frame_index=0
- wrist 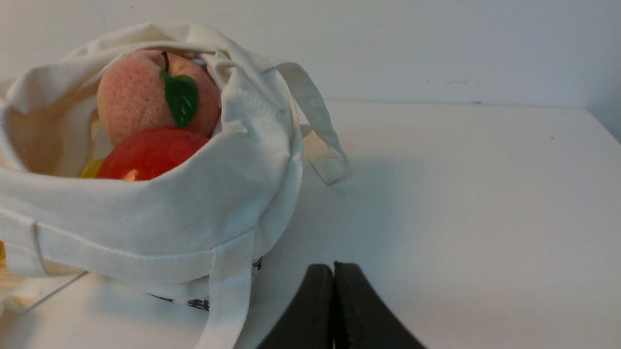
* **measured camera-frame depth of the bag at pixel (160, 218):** 22 centimeters.
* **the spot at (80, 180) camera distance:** 21 centimeters.
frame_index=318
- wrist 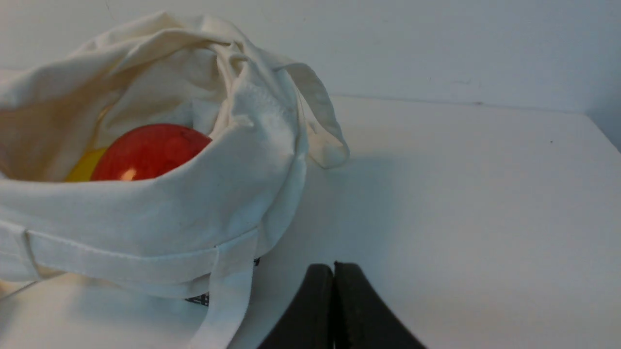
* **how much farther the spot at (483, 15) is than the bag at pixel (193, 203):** 28 centimeters.
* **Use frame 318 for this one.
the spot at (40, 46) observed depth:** 58 centimeters.
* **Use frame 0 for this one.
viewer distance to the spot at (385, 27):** 52 centimeters.
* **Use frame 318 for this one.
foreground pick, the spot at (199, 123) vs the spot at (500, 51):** The spot at (199, 123).
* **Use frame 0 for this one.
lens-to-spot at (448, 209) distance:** 39 centimeters.
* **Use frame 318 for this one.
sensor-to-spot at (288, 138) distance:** 28 centimeters.
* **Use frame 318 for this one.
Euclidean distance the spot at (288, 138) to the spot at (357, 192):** 14 centimeters.
